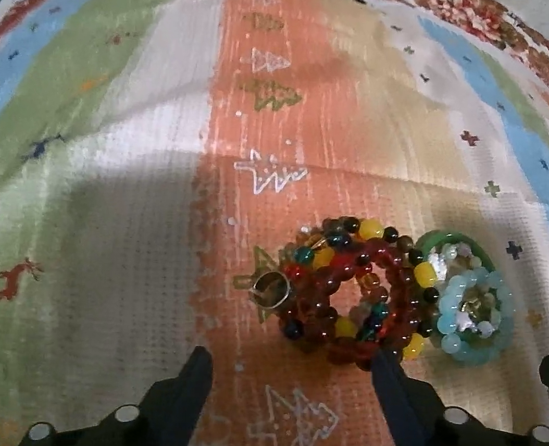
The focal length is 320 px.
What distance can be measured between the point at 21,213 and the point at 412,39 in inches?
18.85

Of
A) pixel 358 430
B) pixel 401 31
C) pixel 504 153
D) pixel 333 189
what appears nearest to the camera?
pixel 358 430

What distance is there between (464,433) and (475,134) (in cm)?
29.7

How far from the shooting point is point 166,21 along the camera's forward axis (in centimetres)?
26.8

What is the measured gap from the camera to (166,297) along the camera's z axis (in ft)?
0.458

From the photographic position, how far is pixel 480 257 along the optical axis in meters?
0.189

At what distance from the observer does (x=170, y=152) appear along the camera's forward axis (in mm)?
179

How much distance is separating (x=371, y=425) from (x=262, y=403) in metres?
0.055

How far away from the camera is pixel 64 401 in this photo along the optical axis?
0.102 metres

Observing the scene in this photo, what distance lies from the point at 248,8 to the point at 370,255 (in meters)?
0.307

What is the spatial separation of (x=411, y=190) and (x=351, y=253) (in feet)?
0.273

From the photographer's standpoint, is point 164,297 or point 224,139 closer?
point 164,297

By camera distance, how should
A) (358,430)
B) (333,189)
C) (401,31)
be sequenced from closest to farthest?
(358,430) < (333,189) < (401,31)

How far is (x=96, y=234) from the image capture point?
147 millimetres

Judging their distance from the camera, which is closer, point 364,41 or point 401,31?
point 364,41

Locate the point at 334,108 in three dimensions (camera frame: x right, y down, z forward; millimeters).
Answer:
(44, -89, 232)

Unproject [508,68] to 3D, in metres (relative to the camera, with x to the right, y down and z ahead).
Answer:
(0.467, -0.348, 0.477)

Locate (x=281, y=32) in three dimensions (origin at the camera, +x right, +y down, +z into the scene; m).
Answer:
(0.004, -0.196, 0.286)

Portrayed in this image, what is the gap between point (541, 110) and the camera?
1.405 feet

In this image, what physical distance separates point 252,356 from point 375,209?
0.379 ft

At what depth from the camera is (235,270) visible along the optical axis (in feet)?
0.503

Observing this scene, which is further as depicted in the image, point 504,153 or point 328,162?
point 504,153

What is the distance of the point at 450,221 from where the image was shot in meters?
0.203
